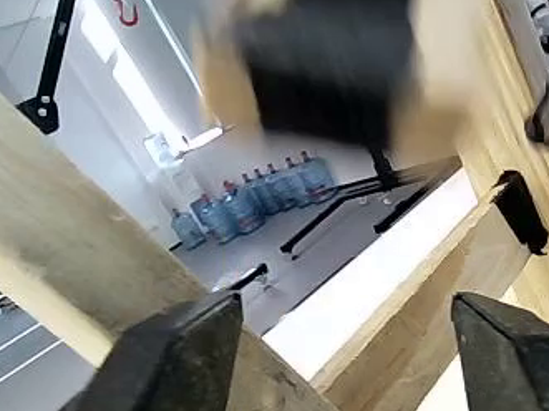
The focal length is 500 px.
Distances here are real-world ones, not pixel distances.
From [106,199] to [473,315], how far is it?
0.073m

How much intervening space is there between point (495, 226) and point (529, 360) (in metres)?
0.113

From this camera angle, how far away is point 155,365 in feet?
0.224

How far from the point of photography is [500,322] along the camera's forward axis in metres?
0.074

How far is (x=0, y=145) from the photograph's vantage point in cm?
10.0

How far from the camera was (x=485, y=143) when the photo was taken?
0.177 meters

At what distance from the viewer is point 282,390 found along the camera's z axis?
103 mm

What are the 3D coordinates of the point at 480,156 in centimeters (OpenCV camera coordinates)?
(7.6, -1.9, 18.0)

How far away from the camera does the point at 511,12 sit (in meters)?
0.161

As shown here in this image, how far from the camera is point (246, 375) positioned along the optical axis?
0.102m

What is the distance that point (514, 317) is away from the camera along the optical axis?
0.255 ft

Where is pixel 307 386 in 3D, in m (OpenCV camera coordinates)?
(0.007, 0.039, 0.106)

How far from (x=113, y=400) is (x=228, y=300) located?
31 mm

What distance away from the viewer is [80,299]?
0.093 m

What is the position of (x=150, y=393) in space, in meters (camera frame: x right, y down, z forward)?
(-0.015, 0.024, 0.064)
